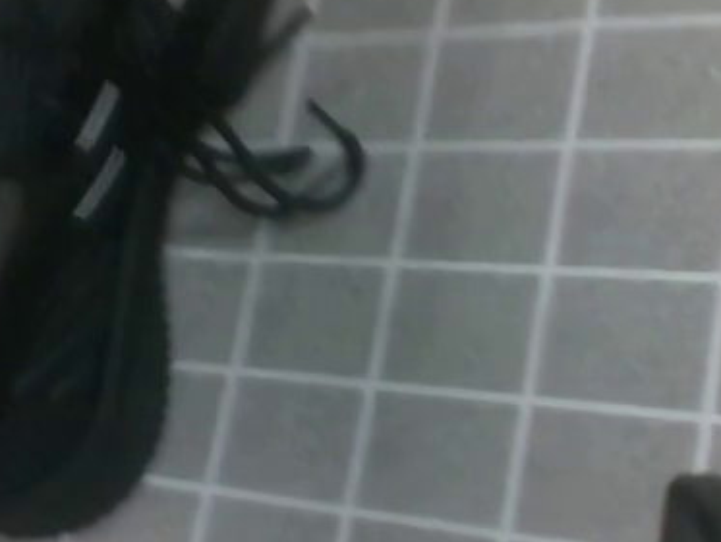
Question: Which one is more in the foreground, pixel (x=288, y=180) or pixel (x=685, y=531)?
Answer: pixel (x=685, y=531)

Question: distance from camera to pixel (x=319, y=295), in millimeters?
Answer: 369

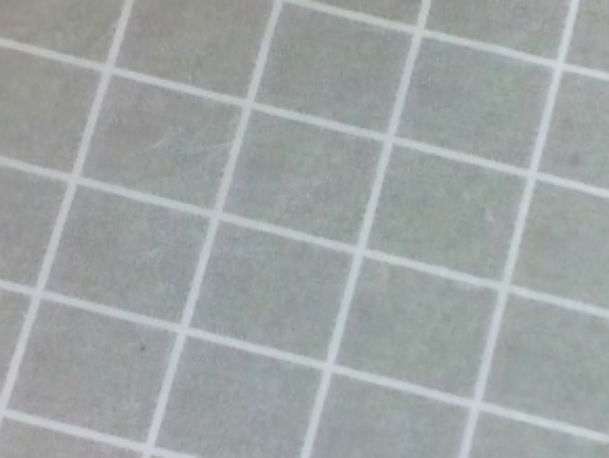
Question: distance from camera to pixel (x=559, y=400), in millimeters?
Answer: 396

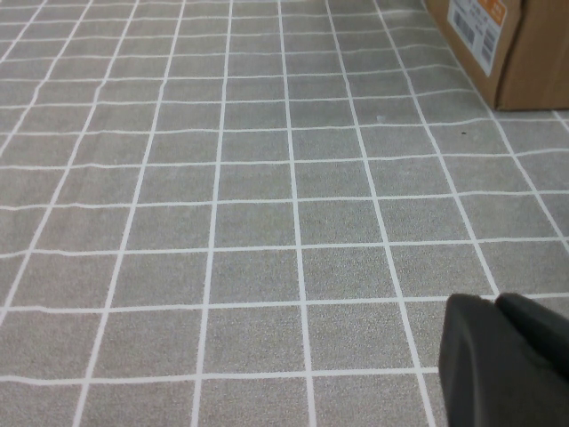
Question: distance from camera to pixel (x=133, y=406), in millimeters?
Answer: 231

